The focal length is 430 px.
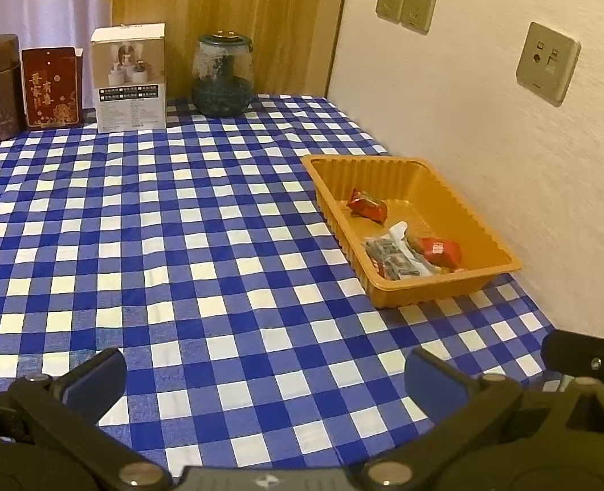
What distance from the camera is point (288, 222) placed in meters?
0.586

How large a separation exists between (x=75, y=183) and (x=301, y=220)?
13.82 inches

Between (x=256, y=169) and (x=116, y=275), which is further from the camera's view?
(x=256, y=169)

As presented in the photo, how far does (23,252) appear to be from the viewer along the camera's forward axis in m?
0.449

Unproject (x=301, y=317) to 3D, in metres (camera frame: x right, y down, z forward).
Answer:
(0.000, 0.077, 0.452)

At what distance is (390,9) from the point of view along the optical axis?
2.394ft

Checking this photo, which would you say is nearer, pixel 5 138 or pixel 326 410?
pixel 326 410

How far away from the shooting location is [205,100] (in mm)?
798

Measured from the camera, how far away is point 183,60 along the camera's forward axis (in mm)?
824

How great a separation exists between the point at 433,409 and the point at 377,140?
791 millimetres

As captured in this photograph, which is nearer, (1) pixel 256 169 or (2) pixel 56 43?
(1) pixel 256 169

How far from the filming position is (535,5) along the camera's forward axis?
1.452 ft

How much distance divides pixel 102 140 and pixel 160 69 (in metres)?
0.168

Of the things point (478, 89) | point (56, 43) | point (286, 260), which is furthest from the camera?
point (56, 43)

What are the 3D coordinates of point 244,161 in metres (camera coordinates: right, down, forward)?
(-0.096, -0.141, 0.702)

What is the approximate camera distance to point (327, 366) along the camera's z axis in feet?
1.324

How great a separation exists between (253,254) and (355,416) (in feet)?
0.785

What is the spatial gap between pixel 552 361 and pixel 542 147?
41.8cm

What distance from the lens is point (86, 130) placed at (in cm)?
71.7

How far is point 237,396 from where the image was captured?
363 mm

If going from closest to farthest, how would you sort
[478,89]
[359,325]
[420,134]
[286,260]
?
[359,325] → [286,260] → [478,89] → [420,134]

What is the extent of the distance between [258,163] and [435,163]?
0.998ft

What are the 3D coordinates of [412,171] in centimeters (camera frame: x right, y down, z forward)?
(17.8, -11.7, 66.1)
